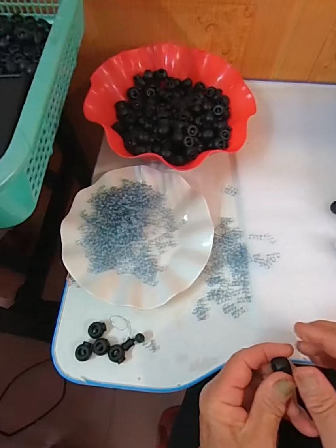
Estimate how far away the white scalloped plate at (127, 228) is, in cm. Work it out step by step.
Edges: (60, 237), (213, 237)
Physical span ≈ 19.4 cm
Apparent span = 213 - 60 = 153 px
Focal length ≈ 300 px
Depth = focal length · physical span / apparent span = 300 · 19.4 / 153 = 38.0 cm
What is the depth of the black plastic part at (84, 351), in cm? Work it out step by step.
Edges: (84, 341), (84, 361)
Physical span ≈ 2.2 cm
Apparent span = 361 - 341 = 20 px
Depth = focal length · physical span / apparent span = 300 · 2.2 / 20 = 33.0 cm
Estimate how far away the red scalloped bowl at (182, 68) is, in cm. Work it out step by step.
Edges: (83, 107), (255, 107)
Physical span ≈ 25.0 cm
Apparent span = 255 - 83 = 172 px
Depth = focal length · physical span / apparent span = 300 · 25.0 / 172 = 43.6 cm
